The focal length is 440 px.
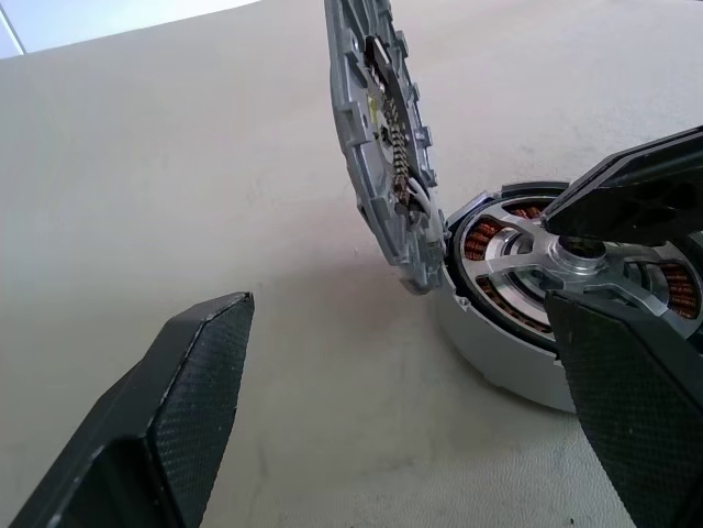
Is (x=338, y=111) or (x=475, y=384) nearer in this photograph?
(x=338, y=111)

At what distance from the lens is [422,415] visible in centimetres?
13.7

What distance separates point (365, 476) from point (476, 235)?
8.7 centimetres

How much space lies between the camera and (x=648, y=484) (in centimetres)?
6.7

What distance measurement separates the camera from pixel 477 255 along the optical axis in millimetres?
146

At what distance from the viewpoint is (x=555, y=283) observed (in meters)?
0.136

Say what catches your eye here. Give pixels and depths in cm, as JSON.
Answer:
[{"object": "spoked rotor", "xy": [578, 259], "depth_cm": 13.7}]

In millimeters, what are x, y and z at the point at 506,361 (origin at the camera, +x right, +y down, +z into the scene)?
(46, 28, 130)

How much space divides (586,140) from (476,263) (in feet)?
0.554

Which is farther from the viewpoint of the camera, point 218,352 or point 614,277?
point 614,277

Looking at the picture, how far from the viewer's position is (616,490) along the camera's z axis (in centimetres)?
7.4

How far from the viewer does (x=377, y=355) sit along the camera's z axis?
154 millimetres

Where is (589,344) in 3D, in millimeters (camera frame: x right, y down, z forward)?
(45, 15, 82)

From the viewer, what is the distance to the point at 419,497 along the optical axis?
0.119 metres

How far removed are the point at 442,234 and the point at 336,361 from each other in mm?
57

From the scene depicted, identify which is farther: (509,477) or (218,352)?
(509,477)

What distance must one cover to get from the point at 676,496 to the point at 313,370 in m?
0.108

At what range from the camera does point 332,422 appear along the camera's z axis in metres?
0.136
